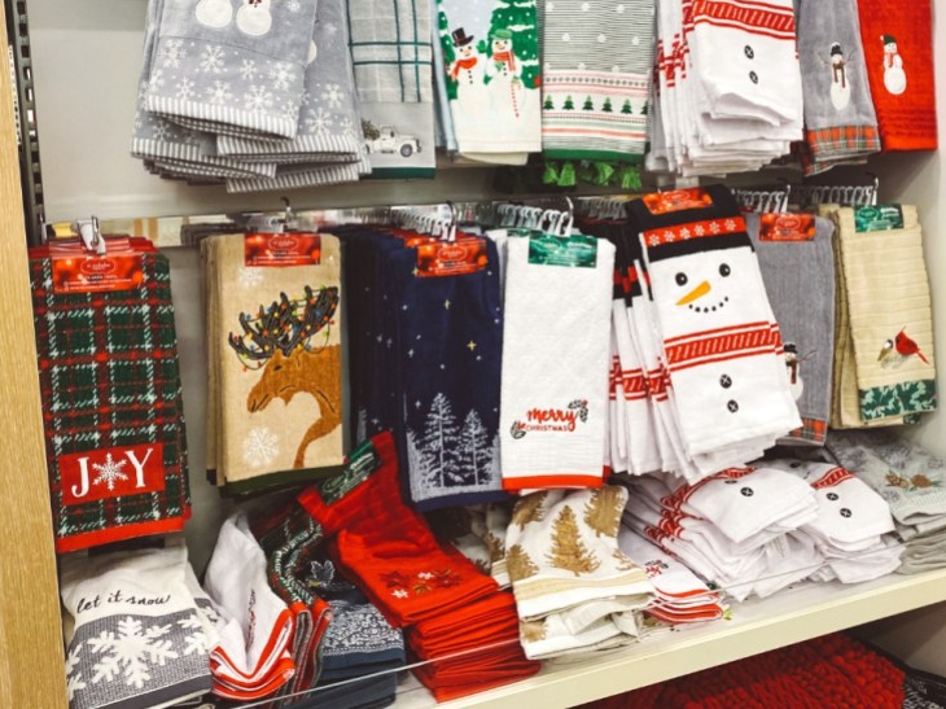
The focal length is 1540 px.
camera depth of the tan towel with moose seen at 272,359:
180 cm
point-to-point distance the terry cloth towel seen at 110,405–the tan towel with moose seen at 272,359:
20 cm
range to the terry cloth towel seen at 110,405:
171 cm
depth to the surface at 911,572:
211 cm
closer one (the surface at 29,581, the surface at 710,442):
the surface at 29,581
